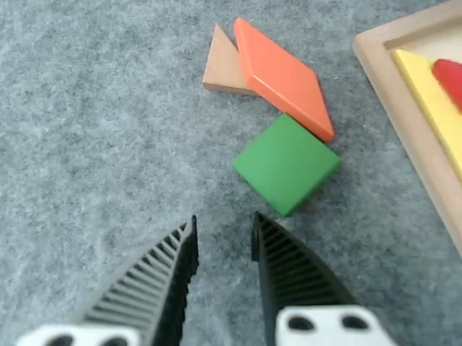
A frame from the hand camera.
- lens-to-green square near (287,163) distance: 139 mm
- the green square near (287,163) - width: 34 mm
